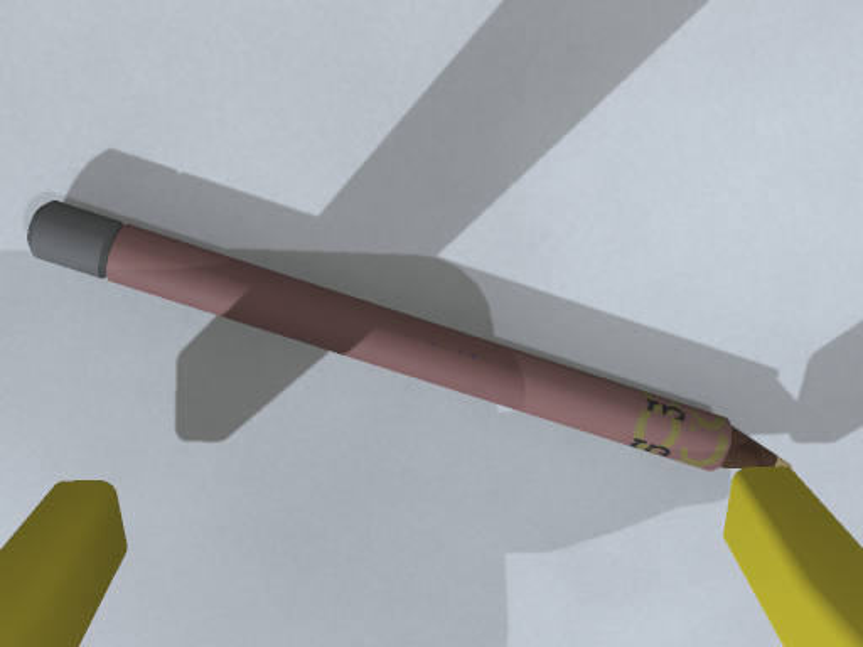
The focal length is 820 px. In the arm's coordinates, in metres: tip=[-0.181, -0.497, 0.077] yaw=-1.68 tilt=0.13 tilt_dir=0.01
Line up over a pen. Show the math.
Pen: at (388, 339)
Going straight down, the gripper lands at: (426, 473)
Gap right in the image: about -0.004 m
Gap up in the image: about 0.021 m
Image right, in the arm's axes = (cos(yaw), sin(yaw)) = (cos(-1.68), sin(-1.68)) = (-0.109, -0.994)
Image up, in the arm's axes = (-sin(yaw), cos(yaw)) = (0.994, -0.109)
Move = gap right * image right + gap up * image up = -0.004 * (-0.109, -0.994) + 0.021 * (0.994, -0.109) = (0.021, 0.002) m
New position = tip + move = (-0.181, -0.497) + (0.021, 0.002) = (-0.160, -0.495) m
Distance to move = sqrt(0.021^2 + 0.002^2) = 0.021 m
Lined up to begin with (within 0.02 m)? 0.021 >= 0.02, so no
